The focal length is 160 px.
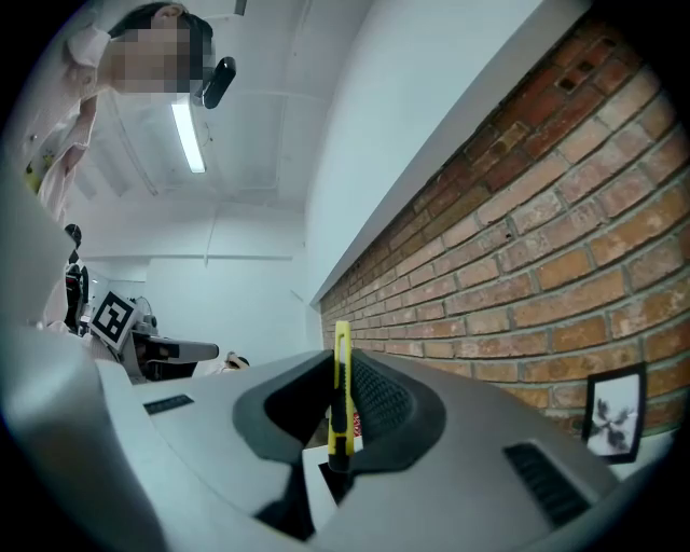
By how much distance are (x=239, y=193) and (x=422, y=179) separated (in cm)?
290.0

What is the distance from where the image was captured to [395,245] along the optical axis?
0.64 m

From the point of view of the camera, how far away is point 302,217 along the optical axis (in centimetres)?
264.4

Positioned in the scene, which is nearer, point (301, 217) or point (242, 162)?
point (242, 162)

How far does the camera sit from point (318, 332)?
196.5 centimetres

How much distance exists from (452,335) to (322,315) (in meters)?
1.67

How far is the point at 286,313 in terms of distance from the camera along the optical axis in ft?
6.60

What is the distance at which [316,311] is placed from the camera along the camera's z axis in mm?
2065

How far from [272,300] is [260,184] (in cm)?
179.2

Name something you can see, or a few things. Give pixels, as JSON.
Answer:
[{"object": "knife", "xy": [340, 388]}]

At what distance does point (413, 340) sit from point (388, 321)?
0.523 feet

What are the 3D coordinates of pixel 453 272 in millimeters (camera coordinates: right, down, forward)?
(289, -3, 395)

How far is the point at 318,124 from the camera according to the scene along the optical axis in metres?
1.43

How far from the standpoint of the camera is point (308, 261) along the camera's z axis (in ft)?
6.55

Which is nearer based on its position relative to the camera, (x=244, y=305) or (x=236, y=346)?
(x=236, y=346)

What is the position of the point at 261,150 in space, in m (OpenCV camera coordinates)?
(-1.119, -1.614, 1.680)

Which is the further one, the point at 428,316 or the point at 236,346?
the point at 236,346

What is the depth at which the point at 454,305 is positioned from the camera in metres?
0.39
